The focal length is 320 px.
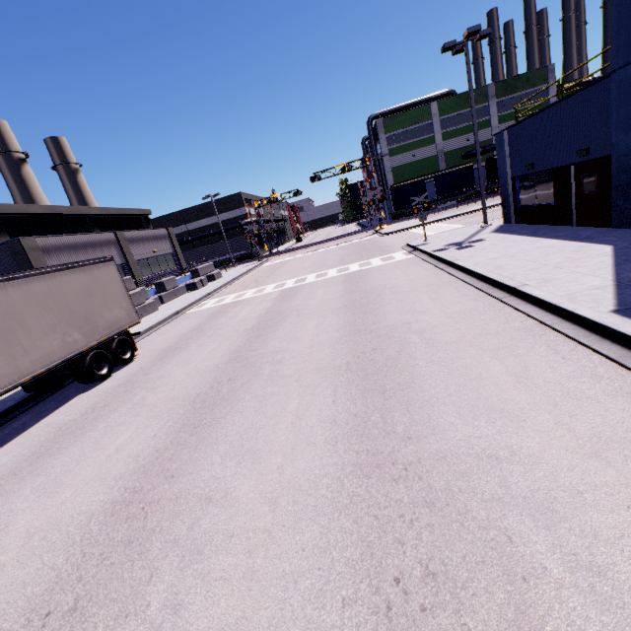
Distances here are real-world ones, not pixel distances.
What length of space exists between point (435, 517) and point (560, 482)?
4.45 feet

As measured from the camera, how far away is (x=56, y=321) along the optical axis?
31.5 feet

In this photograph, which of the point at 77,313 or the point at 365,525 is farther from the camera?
the point at 77,313

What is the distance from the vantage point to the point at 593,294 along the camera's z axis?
21.9 ft

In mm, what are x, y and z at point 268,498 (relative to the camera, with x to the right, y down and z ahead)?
(-611, 2384, 4113)

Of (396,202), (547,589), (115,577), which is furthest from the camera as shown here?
(396,202)

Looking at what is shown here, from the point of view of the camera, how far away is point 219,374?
868 centimetres

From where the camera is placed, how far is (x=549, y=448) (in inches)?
146

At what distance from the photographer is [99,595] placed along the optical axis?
346 centimetres

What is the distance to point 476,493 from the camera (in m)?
3.42

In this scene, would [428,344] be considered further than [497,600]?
Yes

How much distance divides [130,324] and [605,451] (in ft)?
45.8

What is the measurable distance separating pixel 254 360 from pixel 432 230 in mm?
23619

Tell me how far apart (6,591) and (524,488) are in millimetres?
6157

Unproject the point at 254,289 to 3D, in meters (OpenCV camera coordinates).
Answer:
(-4.21, -1.82, 21.92)

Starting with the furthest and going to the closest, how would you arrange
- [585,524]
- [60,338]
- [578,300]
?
[60,338]
[578,300]
[585,524]

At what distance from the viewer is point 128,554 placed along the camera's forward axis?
386cm

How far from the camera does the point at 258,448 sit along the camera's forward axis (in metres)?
5.16

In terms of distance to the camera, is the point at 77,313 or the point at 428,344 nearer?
the point at 428,344

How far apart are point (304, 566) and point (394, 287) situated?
1055 centimetres

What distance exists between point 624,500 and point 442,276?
998 centimetres

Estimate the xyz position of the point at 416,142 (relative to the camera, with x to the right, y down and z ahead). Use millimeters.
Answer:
(15365, -26308, 47969)

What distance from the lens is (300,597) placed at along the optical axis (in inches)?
114
